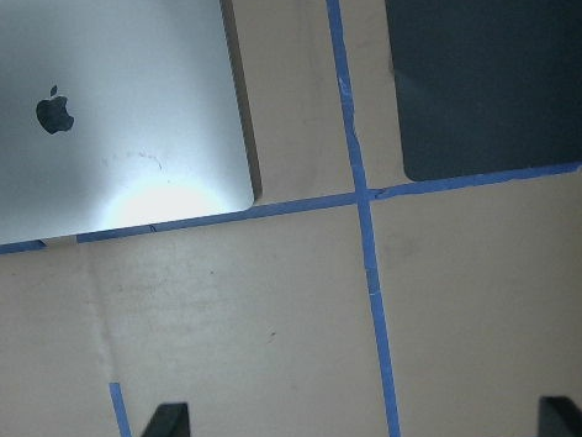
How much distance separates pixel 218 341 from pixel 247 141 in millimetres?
180

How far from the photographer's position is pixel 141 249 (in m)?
0.507

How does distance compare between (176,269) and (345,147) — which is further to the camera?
(176,269)

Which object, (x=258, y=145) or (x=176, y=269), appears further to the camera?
(x=176, y=269)

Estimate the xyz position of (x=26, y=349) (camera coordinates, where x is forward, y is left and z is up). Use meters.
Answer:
(0.540, 0.242, -0.120)

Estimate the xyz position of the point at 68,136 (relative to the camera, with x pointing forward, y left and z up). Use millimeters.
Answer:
(486, 185, 69)

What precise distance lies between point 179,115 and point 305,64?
0.111 meters

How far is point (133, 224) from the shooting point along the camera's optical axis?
19.54 inches

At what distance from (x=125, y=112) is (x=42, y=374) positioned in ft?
0.844

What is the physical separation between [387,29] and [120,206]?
26.5 cm

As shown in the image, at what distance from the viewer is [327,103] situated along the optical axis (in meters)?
0.463

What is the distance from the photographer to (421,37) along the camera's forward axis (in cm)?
44.2

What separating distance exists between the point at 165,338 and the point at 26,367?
0.449ft

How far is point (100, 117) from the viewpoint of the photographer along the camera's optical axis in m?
0.480

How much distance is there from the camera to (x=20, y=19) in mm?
470

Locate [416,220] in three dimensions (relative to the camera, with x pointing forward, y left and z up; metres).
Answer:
(0.475, -0.104, -0.002)

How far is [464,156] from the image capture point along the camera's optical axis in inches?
18.03

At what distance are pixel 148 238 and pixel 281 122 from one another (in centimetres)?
15.4

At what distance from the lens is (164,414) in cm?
14.2

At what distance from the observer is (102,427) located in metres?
0.548
